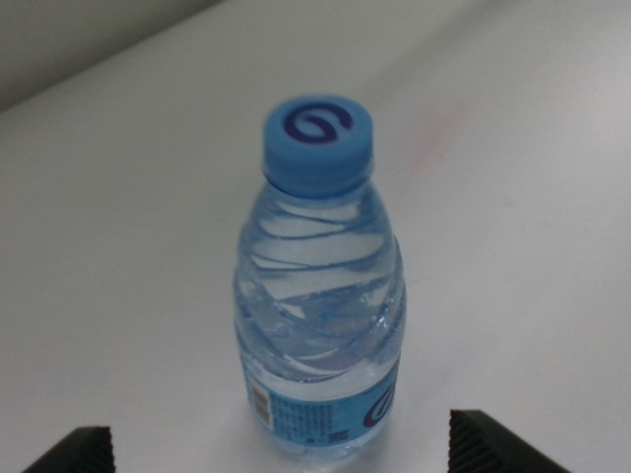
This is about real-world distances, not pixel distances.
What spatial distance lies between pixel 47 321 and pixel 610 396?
27.0 centimetres

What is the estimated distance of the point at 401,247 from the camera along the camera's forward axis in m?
0.321

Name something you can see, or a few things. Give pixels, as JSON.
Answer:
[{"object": "blue cap", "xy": [321, 138]}]

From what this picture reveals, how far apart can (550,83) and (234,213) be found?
227mm

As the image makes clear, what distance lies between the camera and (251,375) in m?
0.223

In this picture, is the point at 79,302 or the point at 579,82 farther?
the point at 579,82

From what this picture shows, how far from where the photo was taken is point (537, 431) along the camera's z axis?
0.255 metres

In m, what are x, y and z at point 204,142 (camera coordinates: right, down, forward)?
(-0.071, -0.060, 0.380)

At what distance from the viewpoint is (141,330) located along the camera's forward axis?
0.971ft

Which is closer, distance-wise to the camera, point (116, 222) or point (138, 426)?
point (138, 426)

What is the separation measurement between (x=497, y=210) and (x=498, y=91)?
0.347 ft

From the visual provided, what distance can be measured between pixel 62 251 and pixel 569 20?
15.20 inches

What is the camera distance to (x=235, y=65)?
1.415 ft

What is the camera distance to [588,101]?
385mm

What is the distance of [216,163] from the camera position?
0.367m

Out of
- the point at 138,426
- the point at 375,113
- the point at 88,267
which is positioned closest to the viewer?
the point at 138,426

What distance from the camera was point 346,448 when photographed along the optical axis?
0.806 ft

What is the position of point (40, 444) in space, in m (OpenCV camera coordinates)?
(-0.122, 0.092, 0.263)
